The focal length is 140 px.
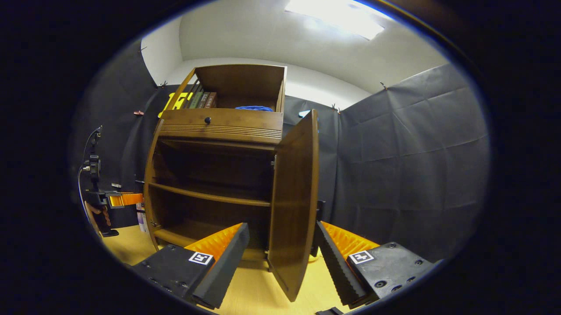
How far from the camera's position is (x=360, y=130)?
100.7 centimetres

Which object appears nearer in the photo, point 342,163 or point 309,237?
point 309,237

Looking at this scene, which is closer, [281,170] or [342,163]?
[281,170]

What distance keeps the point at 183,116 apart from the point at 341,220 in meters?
1.292

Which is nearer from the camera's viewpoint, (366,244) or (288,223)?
(366,244)

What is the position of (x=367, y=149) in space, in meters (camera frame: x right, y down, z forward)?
(0.639, -0.093, 0.896)

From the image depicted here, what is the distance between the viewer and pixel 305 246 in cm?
17.4

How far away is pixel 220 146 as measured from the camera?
50.4 centimetres

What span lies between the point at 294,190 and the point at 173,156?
2.258 ft

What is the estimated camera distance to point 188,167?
2.456 feet

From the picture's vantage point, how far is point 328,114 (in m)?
1.337

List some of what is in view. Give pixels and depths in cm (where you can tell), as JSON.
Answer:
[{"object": "light wooden floor", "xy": [258, 288]}, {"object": "brown wooden shoe cabinet", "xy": [219, 127], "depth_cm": 46.9}]

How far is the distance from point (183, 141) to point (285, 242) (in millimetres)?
525

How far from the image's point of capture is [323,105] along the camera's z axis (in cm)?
136.1

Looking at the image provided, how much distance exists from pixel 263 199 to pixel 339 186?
80.5 centimetres

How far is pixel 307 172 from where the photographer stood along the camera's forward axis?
21.2cm

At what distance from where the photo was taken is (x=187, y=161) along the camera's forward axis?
0.753 m

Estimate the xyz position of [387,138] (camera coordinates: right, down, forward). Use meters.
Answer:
(0.704, -0.166, 0.732)
